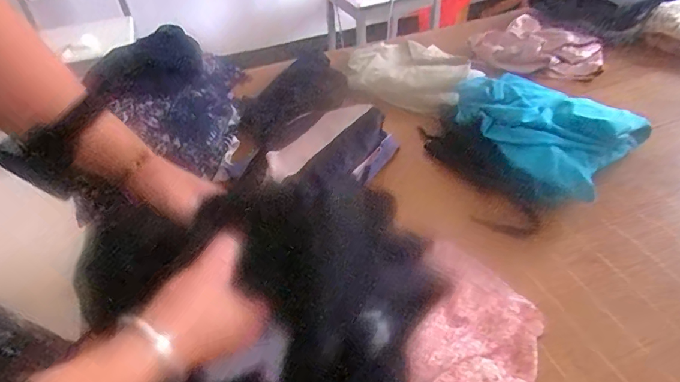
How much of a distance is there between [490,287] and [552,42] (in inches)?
28.26

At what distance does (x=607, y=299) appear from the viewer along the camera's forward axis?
1.820ft

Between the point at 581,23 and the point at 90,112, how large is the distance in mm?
1067

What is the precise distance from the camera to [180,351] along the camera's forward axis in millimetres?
279

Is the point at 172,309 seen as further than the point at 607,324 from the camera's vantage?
No

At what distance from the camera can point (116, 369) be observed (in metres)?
0.253

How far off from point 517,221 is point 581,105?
23.2 centimetres

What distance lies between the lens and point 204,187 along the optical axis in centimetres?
41.9

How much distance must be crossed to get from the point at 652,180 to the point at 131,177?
75.7 cm

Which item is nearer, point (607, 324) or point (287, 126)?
point (607, 324)

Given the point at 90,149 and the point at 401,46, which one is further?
the point at 401,46

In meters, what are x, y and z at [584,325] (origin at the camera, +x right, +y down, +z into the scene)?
(0.293, 0.161, 0.533)

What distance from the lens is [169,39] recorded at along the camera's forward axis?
76.9 centimetres

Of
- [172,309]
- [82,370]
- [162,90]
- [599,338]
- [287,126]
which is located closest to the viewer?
[82,370]

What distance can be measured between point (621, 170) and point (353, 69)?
545 millimetres

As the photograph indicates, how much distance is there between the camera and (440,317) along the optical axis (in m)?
0.523

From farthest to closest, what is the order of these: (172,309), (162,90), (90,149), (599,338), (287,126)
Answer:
(287,126)
(162,90)
(599,338)
(90,149)
(172,309)

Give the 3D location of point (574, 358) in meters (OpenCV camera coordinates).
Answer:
(0.264, 0.189, 0.501)

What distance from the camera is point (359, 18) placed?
1902mm

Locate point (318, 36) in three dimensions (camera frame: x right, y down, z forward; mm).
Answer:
(-111, -783, 2249)

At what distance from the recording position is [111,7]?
68.36 inches

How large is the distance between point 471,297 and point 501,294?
0.125ft

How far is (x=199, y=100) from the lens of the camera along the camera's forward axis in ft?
2.387
